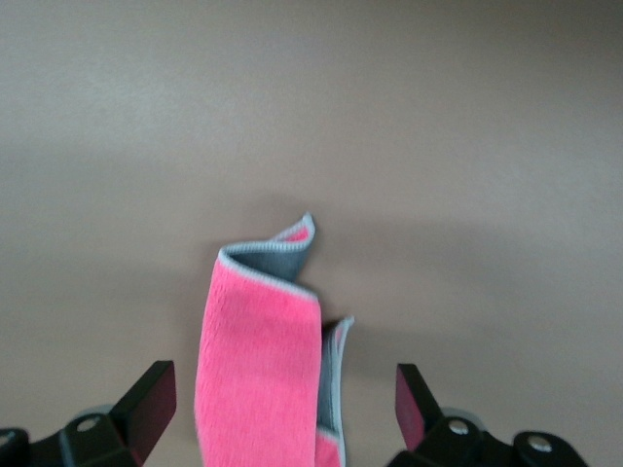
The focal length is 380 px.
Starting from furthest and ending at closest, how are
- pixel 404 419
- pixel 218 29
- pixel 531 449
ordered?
pixel 218 29, pixel 404 419, pixel 531 449

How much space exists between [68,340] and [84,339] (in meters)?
0.011

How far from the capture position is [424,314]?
271mm

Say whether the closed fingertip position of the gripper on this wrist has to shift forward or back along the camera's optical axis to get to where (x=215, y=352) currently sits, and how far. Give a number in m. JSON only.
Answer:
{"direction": "forward", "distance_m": 0.081}

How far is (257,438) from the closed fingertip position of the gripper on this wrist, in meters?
0.118

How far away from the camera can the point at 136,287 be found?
0.267 meters

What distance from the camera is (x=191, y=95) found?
0.246m

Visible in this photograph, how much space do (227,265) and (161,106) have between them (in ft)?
0.374

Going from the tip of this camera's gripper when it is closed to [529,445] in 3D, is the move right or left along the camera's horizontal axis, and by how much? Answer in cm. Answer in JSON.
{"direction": "right", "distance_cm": 6.6}

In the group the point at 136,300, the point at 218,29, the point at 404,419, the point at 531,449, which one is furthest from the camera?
the point at 136,300

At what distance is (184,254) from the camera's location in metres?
0.264

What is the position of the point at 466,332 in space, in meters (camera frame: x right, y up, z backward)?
(0.111, -0.071, -0.273)

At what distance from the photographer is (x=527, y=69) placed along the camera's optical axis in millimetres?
245

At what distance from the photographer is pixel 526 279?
0.877ft

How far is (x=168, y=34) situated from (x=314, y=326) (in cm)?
21.3

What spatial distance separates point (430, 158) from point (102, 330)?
0.862 ft

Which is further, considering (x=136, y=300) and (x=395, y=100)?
(x=136, y=300)

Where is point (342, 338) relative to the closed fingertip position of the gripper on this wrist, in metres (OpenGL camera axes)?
(0.031, -0.015, -0.108)

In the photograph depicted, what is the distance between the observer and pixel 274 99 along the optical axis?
0.247 m

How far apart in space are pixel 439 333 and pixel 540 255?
9.0cm

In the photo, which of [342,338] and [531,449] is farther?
[342,338]

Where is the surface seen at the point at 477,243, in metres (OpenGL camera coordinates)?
(0.115, -0.006, -0.263)

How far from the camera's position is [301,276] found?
0.268m

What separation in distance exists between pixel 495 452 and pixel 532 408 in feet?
0.747

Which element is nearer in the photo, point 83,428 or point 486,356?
point 83,428

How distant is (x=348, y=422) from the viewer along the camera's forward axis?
286mm

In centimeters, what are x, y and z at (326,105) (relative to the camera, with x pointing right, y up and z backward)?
(0.8, 8.5, -24.8)
